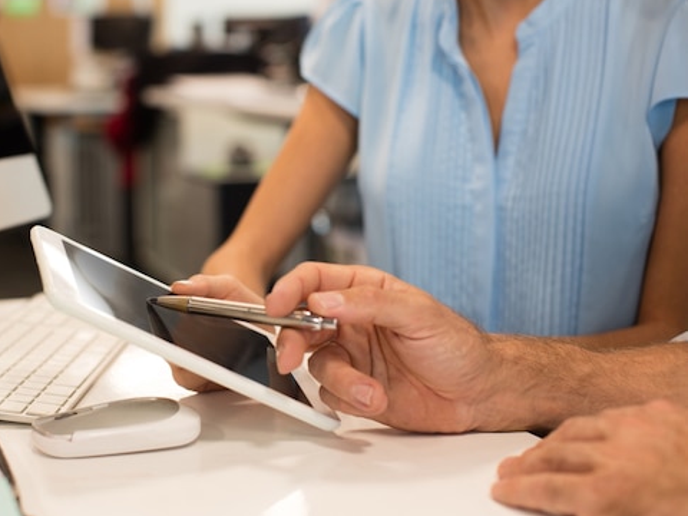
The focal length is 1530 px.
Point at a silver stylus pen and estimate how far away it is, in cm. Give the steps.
Position in the image: (244, 311)
Edge pixels: (151, 298), (337, 326)
Apparent size = sqrt((337 - 151)^2 + (326 - 298)^2) = 188 px
Real size ≈ 12.6 cm
Distance = focal length * real size / apparent size = 1530 * 12.6 / 188 = 102.5 cm
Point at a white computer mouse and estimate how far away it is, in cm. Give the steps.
Position in the image: (116, 427)
Edge pixels: (30, 437), (198, 420)
Apparent size = sqrt((198 - 30)^2 + (437 - 420)^2) = 169 px
Real size ≈ 11.2 cm
Distance = focal length * real size / apparent size = 1530 * 11.2 / 169 = 101.4 cm
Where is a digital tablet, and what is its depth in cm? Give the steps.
Position in the image: (168, 327)
Edge pixels: (30, 238), (337, 422)
Apparent size = sqrt((337 - 30)^2 + (422 - 238)^2) = 358 px
Real size ≈ 23.9 cm
Distance = focal length * real size / apparent size = 1530 * 23.9 / 358 = 102.1 cm
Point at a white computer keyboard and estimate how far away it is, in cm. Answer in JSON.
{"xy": [17, 367], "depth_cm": 116.3}
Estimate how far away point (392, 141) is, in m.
1.529
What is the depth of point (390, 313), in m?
1.009
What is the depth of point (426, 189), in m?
1.507
